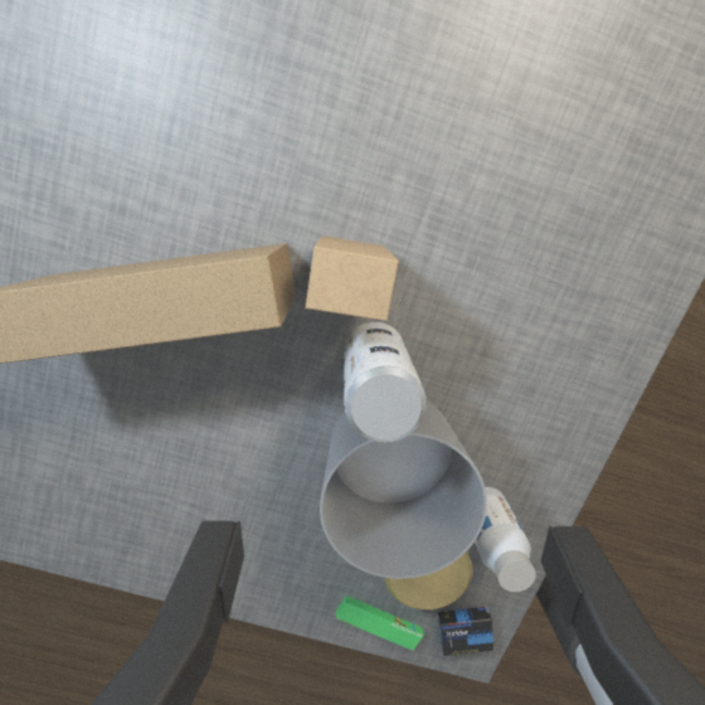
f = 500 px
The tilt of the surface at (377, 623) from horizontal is 2°.
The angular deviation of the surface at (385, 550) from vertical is 3°.
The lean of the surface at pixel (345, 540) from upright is 3°.
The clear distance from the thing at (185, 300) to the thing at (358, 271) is 19 mm.
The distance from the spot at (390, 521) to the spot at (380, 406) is 185 mm.
